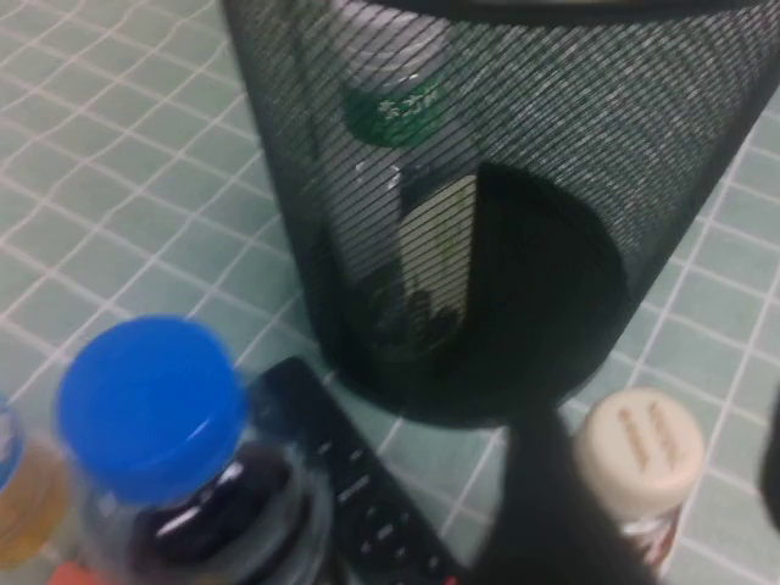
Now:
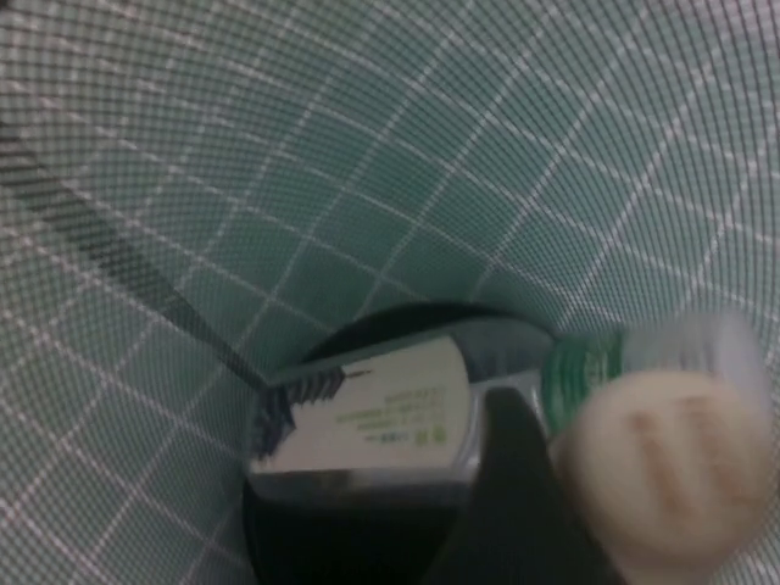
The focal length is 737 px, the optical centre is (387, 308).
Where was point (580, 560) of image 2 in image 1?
on the gripper
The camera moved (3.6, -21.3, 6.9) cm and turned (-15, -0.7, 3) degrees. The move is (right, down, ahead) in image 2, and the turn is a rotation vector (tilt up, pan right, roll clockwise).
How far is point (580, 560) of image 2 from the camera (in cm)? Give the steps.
Match in image 1: it moves with the camera, so can't triangulate
Estimated depth ≈ 7.1 cm
